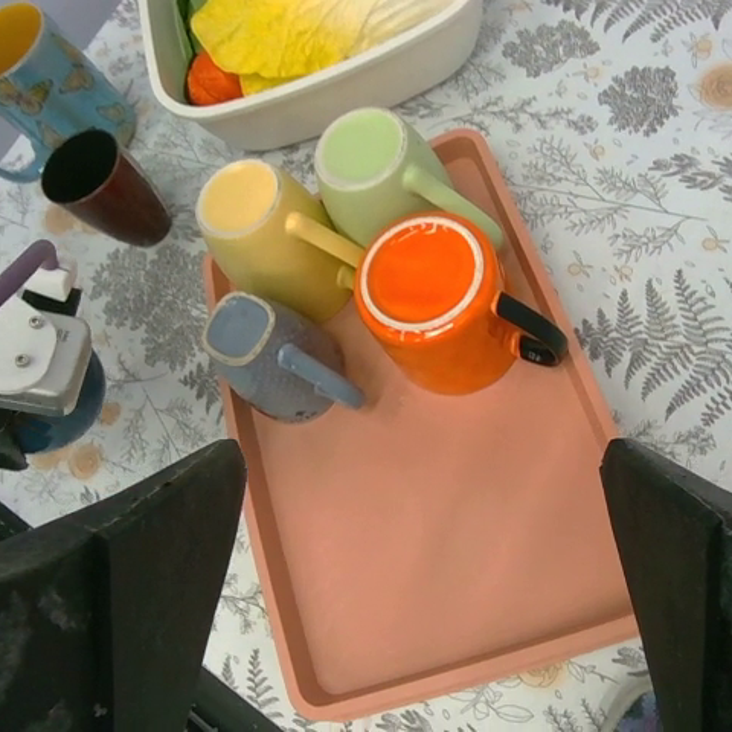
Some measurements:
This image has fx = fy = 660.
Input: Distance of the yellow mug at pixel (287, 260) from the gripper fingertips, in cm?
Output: 27.8 cm.
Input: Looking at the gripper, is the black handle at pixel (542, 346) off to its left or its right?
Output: Right.
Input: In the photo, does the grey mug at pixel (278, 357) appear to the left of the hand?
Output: Yes.
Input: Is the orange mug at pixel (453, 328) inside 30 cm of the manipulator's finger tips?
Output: Yes.
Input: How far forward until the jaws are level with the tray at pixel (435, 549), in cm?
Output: 9.1 cm.
